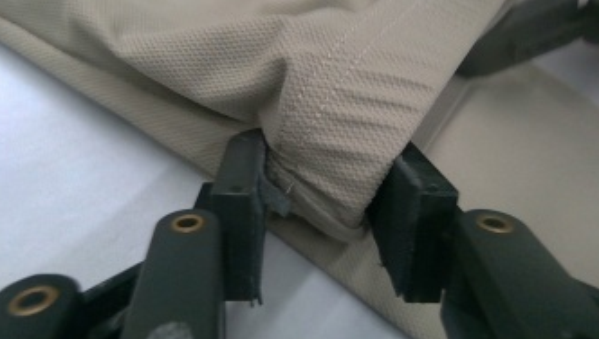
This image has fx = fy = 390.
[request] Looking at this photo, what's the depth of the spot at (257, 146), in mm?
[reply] 94
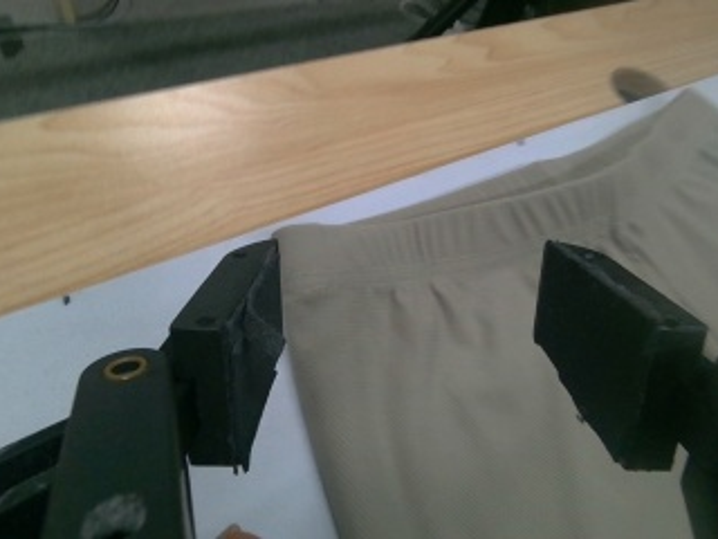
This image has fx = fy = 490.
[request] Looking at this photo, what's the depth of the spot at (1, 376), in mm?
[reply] 137
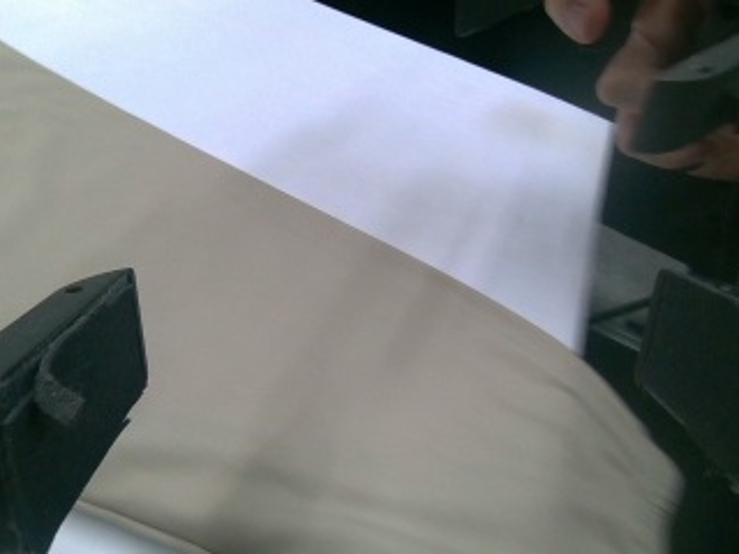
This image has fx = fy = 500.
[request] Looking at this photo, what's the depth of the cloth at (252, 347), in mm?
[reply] 202
